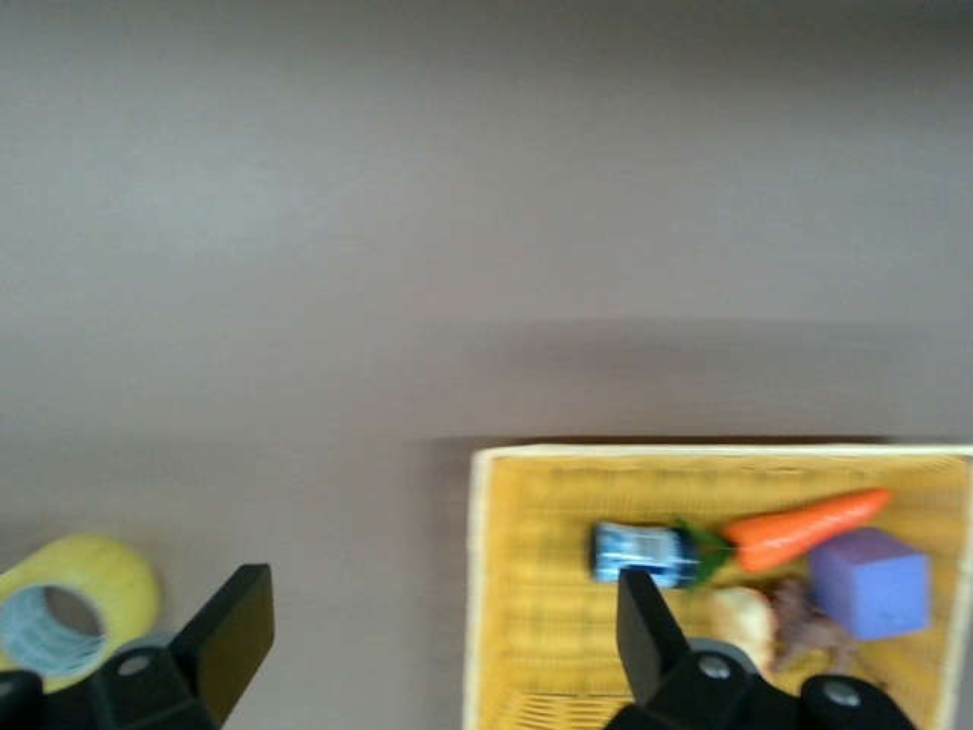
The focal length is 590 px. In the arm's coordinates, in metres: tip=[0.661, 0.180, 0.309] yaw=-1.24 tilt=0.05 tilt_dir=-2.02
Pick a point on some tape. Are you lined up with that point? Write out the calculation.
Tape: at (119, 578)
Going straight down, the gripper lands at: (459, 384)
Gap right in the image ~ -0.271 m
Gap up in the image ~ -0.147 m
Image right, in the arm's axes = (cos(yaw), sin(yaw)) = (cos(-1.24), sin(-1.24)) = (0.325, -0.946)
Image up, in the arm's axes = (-sin(yaw), cos(yaw)) = (0.946, 0.325)
Move = gap right * image right + gap up * image up = -0.271 * (0.325, -0.946) + (-0.147) * (0.946, 0.325) = (-0.227, 0.209) m
Goal = tip + move = (0.661, 0.180) + (-0.227, 0.209) = (0.434, 0.389) m
Distance to move = sqrt((-0.227)**2 + 0.209**2) = 0.309 m
Lined up (within 0.02 m)? 0.309 >= 0.02, so no
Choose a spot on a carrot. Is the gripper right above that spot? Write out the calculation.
Carrot: at (806, 528)
Going straight down, the gripper lands at: (459, 384)
Gap right in the image ~ 0.273 m
Gap up in the image ~ -0.115 m
Image right, in the arm's axes = (cos(yaw), sin(yaw)) = (cos(-1.24), sin(-1.24)) = (0.325, -0.946)
Image up, in the arm's axes = (-sin(yaw), cos(yaw)) = (0.946, 0.325)
Move = gap right * image right + gap up * image up = 0.273 * (0.325, -0.946) + (-0.115) * (0.946, 0.325) = (-0.020, -0.296) m
Goal = tip + move = (0.661, 0.180) + (-0.020, -0.296) = (0.641, -0.116) m
Distance to move = sqrt((-0.020)**2 + (-0.296)**2) = 0.297 m
Lined up (within 0.02 m)? 0.297 >= 0.02, so no
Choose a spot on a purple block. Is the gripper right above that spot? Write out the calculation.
Purple block: at (870, 586)
Going straight down, the gripper lands at: (459, 384)
Gap right in the image ~ 0.307 m
Gap up in the image ~ -0.149 m
Image right, in the arm's axes = (cos(yaw), sin(yaw)) = (cos(-1.24), sin(-1.24)) = (0.325, -0.946)
Image up, in the arm's axes = (-sin(yaw), cos(yaw)) = (0.946, 0.325)
Move = gap right * image right + gap up * image up = 0.307 * (0.325, -0.946) + (-0.149) * (0.946, 0.325) = (-0.041, -0.339) m
Goal = tip + move = (0.661, 0.180) + (-0.041, -0.339) = (0.620, -0.159) m
Distance to move = sqrt((-0.041)**2 + (-0.339)**2) = 0.341 m
Lined up (within 0.02 m)? 0.341 >= 0.02, so no
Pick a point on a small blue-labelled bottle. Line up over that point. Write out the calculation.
Small blue-labelled bottle: at (639, 551)
Going straight down, the gripper lands at: (459, 384)
Gap right in the image ~ 0.135 m
Gap up in the image ~ -0.125 m
Image right, in the arm's axes = (cos(yaw), sin(yaw)) = (cos(-1.24), sin(-1.24)) = (0.325, -0.946)
Image up, in the arm's axes = (-sin(yaw), cos(yaw)) = (0.946, 0.325)
Move = gap right * image right + gap up * image up = 0.135 * (0.325, -0.946) + (-0.125) * (0.946, 0.325) = (-0.074, -0.168) m
Goal = tip + move = (0.661, 0.180) + (-0.074, -0.168) = (0.587, 0.012) m
Distance to move = sqrt((-0.074)**2 + (-0.168)**2) = 0.184 m
Lined up before the move (within 0.02 m)? 0.184 >= 0.02, so no
